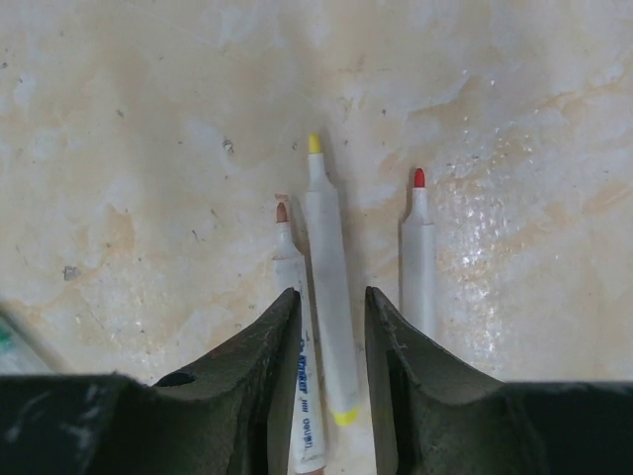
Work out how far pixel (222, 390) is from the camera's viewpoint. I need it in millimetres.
approx. 67 mm
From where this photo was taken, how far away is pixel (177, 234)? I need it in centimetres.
approx. 17 cm
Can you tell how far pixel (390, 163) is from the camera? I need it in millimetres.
approx. 161 mm
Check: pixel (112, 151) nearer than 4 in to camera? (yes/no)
no
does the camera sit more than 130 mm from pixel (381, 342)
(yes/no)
no
